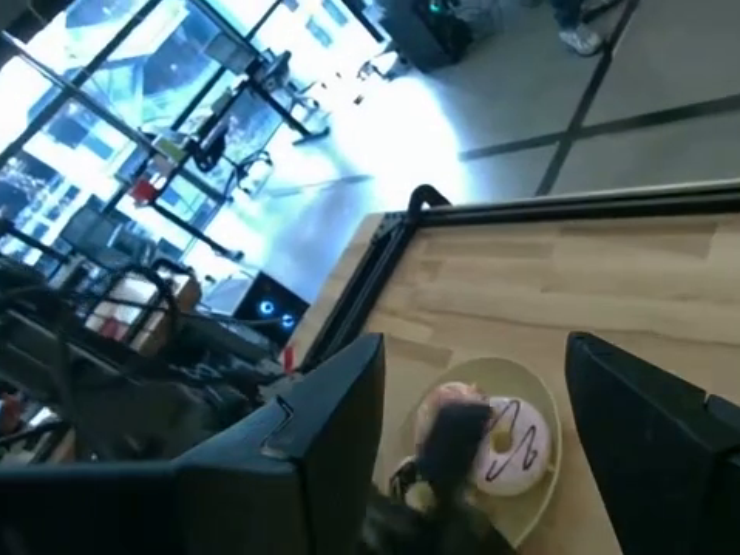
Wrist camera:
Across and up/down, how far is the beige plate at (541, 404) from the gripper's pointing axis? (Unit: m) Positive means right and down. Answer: 0.080, 0.206
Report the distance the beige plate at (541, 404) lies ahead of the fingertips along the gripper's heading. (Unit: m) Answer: 0.278
